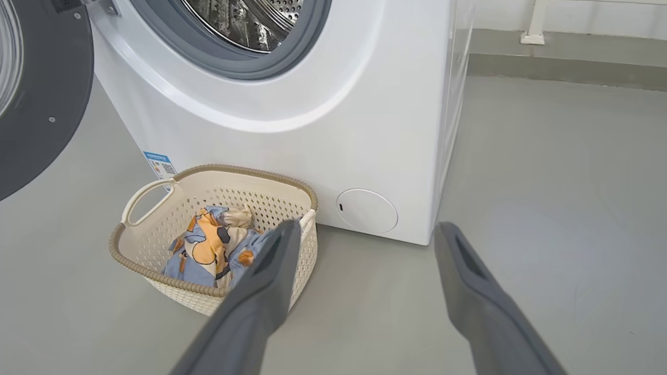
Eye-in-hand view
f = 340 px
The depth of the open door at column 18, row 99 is 0.433m.
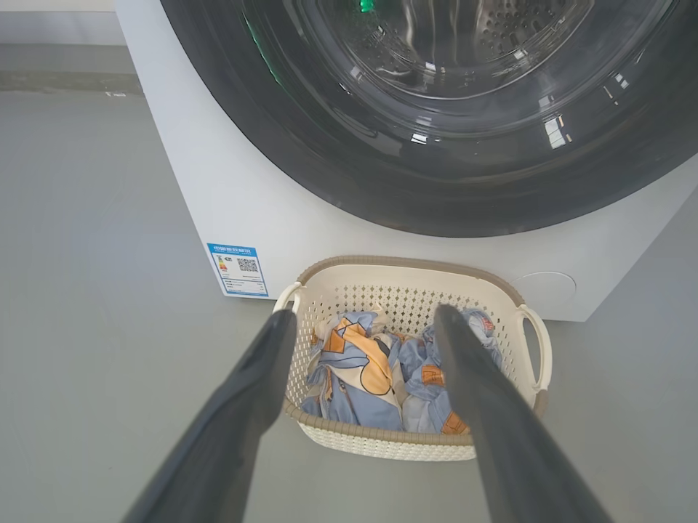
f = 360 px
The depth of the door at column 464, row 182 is 0.335m.
